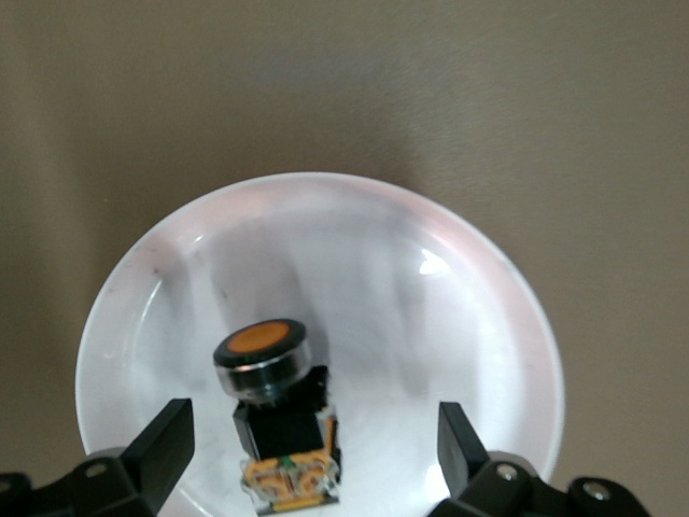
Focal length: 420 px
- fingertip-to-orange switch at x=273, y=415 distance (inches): 1
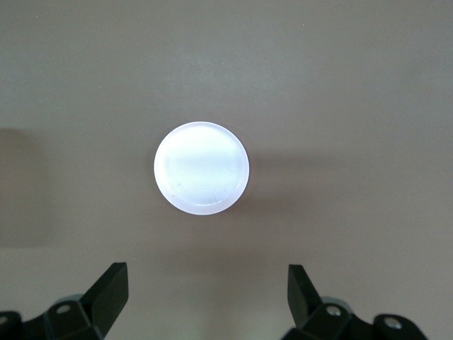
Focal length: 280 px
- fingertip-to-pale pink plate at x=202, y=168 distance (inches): 15
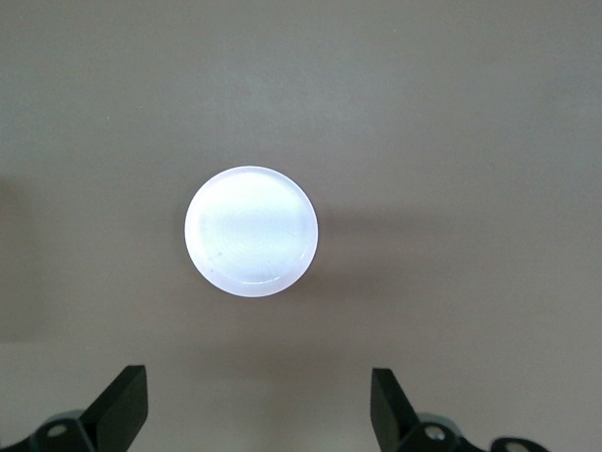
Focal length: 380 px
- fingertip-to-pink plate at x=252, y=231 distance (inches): 15
